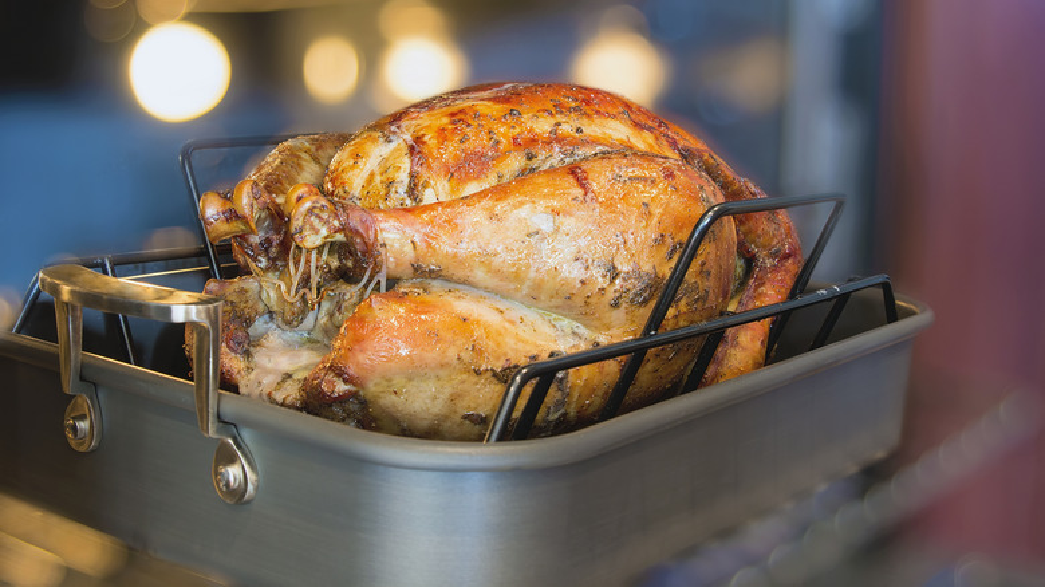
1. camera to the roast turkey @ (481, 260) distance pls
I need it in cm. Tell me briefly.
About 74.0 centimetres.
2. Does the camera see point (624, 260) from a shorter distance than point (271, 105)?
yes
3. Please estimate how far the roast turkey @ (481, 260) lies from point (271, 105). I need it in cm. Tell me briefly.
Approximately 36.5 centimetres.
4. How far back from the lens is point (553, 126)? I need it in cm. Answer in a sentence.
It's roughly 81.6 centimetres from the lens.
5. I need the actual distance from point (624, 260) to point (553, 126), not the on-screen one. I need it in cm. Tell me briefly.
Best guess: 10.4 centimetres.
